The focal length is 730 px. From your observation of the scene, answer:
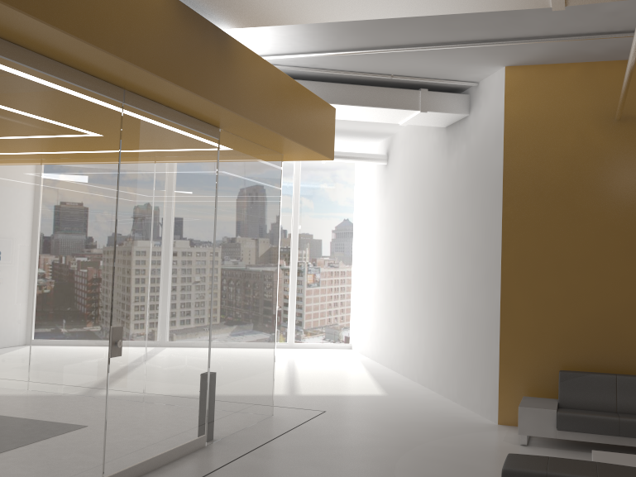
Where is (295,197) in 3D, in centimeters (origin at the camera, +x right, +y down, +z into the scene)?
(-51, -93, 1686)

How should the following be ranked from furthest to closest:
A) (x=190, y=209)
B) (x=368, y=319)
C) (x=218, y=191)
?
1. (x=368, y=319)
2. (x=218, y=191)
3. (x=190, y=209)

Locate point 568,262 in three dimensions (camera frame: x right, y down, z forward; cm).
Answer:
(305, 29, 889)

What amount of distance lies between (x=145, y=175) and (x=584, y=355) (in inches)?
221

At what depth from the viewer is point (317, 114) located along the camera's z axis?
29.7 ft

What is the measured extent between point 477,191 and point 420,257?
255cm

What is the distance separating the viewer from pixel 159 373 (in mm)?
6712

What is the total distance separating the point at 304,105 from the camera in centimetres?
863

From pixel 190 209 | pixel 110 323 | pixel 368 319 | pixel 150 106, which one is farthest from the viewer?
pixel 368 319

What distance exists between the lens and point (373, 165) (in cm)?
1568

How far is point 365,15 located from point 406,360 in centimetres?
784

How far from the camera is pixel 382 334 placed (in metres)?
14.4

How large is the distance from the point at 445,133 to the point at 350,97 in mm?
2014

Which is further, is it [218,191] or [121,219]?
[218,191]

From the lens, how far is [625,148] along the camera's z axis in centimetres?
873

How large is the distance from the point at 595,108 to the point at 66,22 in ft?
21.4

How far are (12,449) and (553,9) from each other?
5.17 m

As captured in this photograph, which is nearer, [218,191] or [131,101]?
[131,101]

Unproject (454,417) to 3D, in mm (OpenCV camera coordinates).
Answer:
(1758, 2298, 9466)

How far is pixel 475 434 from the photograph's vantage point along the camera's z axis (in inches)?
334

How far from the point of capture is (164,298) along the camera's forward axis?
6759mm

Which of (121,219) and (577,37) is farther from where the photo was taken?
(577,37)

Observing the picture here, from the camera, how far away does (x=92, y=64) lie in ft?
17.6
